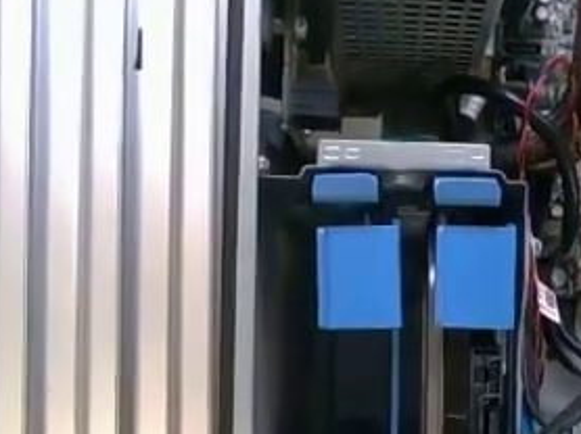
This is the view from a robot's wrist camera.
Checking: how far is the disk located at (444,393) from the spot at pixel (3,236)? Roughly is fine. About 24 cm.
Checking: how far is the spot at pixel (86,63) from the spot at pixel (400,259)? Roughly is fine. About 23 cm.
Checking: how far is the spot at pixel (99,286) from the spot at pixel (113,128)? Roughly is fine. About 7 cm.
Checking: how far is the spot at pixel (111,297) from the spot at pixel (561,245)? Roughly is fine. About 20 cm.
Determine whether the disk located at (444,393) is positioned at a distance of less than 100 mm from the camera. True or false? False.
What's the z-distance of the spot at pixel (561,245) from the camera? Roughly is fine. About 28 cm.
